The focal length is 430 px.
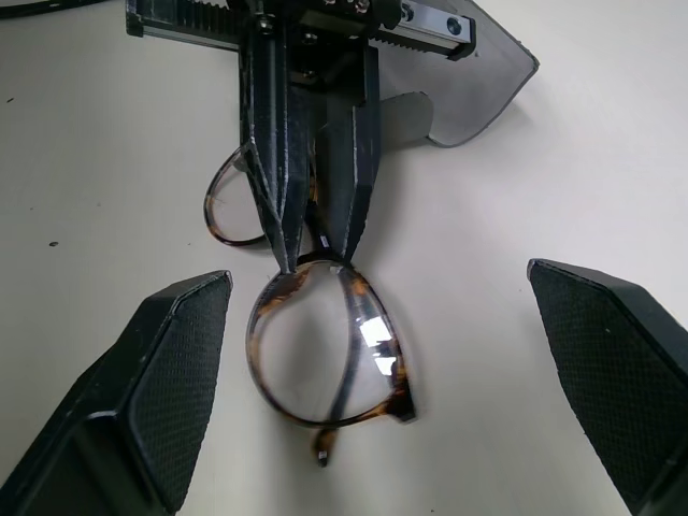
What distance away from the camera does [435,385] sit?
137mm

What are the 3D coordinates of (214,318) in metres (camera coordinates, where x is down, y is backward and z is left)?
(0.013, -0.091, 0.027)

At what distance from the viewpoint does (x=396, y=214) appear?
176 millimetres

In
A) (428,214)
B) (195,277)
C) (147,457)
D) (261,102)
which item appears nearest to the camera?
(147,457)

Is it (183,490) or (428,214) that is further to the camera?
(428,214)

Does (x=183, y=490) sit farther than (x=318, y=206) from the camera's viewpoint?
No

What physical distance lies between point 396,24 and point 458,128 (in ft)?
0.25

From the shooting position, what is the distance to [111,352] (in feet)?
0.21

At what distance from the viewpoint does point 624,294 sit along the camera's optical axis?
7.3cm

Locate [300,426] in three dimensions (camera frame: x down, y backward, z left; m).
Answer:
(0.051, -0.128, 0.012)

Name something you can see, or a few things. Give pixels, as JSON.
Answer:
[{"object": "glasses", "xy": [321, 355]}]

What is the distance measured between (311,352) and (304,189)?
53mm

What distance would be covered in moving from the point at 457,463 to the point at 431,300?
5.5 cm

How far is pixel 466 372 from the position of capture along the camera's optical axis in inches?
5.49

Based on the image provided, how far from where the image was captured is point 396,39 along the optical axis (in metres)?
0.15

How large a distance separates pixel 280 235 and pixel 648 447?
96 mm

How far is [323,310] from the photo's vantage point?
149mm

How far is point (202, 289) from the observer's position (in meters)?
0.09
